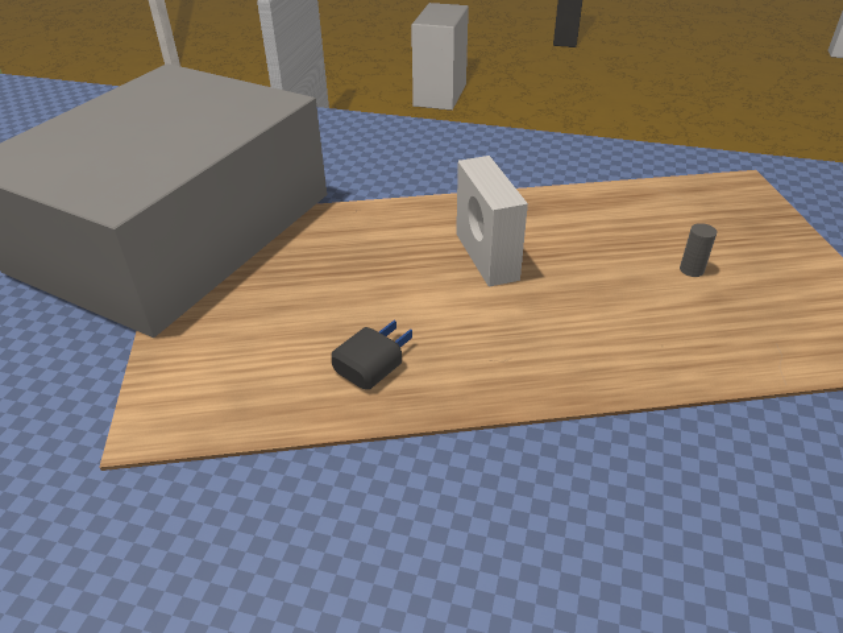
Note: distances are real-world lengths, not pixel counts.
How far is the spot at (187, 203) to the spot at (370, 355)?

Approx. 14.4cm

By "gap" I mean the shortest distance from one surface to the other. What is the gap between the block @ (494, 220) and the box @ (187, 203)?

Approx. 11.3cm

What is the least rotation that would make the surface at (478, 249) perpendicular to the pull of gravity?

Approx. 90°

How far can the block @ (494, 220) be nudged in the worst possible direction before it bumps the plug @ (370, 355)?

Approx. 7.3cm

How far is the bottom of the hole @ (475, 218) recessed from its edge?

Approx. 0.6cm

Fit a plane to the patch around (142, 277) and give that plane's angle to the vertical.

Approx. 0°

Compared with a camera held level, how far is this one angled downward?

Approx. 41°

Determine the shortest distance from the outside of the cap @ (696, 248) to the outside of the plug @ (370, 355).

Approx. 19.1cm

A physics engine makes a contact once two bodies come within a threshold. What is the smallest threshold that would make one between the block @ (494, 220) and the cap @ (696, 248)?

Approx. 10.8cm

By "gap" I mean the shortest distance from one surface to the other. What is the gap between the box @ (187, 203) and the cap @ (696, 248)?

Approx. 26.6cm

